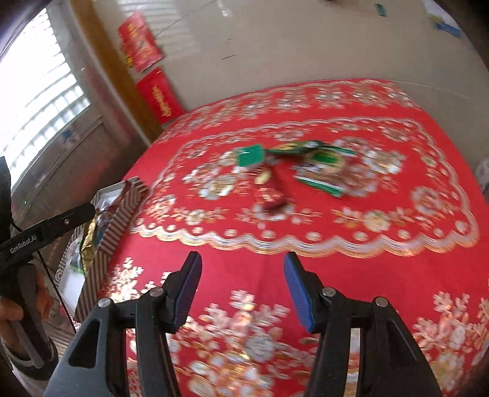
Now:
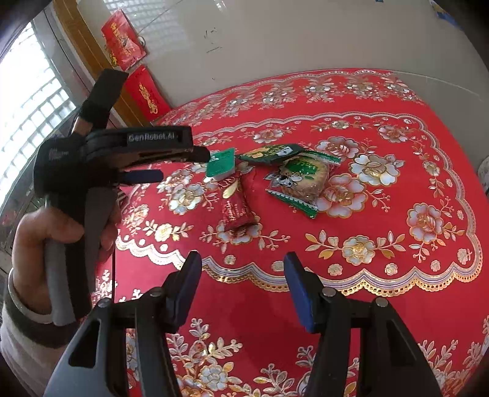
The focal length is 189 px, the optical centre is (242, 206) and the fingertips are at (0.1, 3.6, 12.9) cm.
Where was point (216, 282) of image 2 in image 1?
[257, 255]
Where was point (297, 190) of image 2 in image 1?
[323, 176]
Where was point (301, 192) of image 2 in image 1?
[326, 177]
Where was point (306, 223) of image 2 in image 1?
[332, 202]
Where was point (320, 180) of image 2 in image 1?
[341, 167]
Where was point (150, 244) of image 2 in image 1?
[181, 228]
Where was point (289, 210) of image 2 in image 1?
[317, 192]
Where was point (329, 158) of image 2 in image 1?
[346, 151]
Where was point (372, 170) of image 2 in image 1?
[380, 162]
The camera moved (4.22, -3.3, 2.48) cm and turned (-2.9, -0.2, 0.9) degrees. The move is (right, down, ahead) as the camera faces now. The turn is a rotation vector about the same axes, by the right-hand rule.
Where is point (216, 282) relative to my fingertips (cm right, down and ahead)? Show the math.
Match in image 1: (257, 255)
Lens distortion: small
Without the rotation = (257, 255) rotated by (2.9, 0.2, -0.9) degrees = (258, 245)
Disparity in x = 258 - 216 = 42 px
Pixels from centre = 258 - 242 = 16 px
Depth = (focal length * move right - pixels from centre * move ahead) / disparity = (189 * 4.22 - 16 * 2.48) / 42 = (797.58 - 39.68) / 42 = 757.9 / 42 = 18.0 cm
Right of the camera ≈ -2.6 cm
Down from the camera ≈ 7.8 cm
From the fingertips = (right, down, depth) - fingertips = (-2.6, 7.8, 18.0) - (0.1, 3.6, 12.9) = (-2.7, 4.2, 5.1) cm
If I closed now, would that point be between the fingertips? no
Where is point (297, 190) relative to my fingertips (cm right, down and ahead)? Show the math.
Match in image 1: (323, 176)
Lens distortion: too large to triangulate
Depth by eye ≈ 17.9 cm
Right of the camera ≈ 5.4 cm
Down from the camera ≈ -1.5 cm
From the fingertips = (right, down, depth) - fingertips = (5.4, -1.5, 17.9) - (0.1, 3.6, 12.9) = (5.3, -5.1, 5.0) cm
If I closed now, would that point be between the fingertips? no
